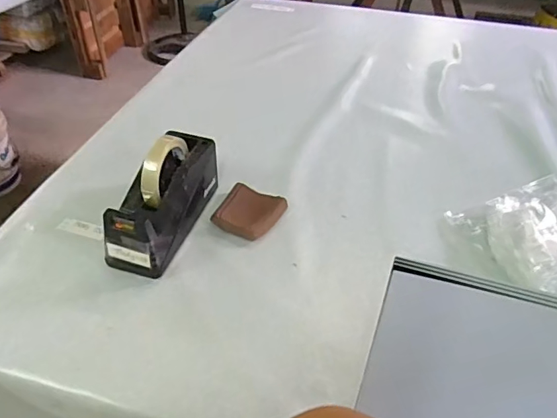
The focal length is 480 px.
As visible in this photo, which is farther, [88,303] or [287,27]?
[287,27]

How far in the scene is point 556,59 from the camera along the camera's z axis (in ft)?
4.001

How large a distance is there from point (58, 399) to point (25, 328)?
104 millimetres

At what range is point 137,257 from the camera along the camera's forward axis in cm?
59.2

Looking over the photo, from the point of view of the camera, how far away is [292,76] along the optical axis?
1.143m

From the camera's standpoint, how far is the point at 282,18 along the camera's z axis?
1356 mm

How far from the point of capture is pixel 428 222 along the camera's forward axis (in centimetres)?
71.2

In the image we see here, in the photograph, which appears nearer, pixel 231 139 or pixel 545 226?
pixel 545 226

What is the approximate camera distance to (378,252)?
65.5 cm

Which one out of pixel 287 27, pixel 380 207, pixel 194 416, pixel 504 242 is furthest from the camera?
pixel 287 27

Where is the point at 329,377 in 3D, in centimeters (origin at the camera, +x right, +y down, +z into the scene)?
(5.5, 18.2, 51.4)

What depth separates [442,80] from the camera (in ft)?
3.674

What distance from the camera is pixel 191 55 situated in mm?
1154

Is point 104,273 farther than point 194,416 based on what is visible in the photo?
Yes

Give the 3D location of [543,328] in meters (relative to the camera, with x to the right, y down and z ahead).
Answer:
(0.189, 0.085, 0.340)

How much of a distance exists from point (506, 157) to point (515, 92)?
1.043 ft

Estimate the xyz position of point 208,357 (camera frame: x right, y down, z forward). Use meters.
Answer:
(-0.079, 0.165, 0.532)

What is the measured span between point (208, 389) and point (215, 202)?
30.5 centimetres

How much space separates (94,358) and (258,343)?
18.3 centimetres

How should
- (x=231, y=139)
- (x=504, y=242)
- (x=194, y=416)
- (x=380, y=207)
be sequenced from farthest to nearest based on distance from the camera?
1. (x=231, y=139)
2. (x=380, y=207)
3. (x=504, y=242)
4. (x=194, y=416)

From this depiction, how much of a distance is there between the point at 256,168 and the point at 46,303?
1.265 ft

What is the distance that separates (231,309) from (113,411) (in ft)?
0.552

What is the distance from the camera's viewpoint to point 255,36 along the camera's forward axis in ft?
4.148
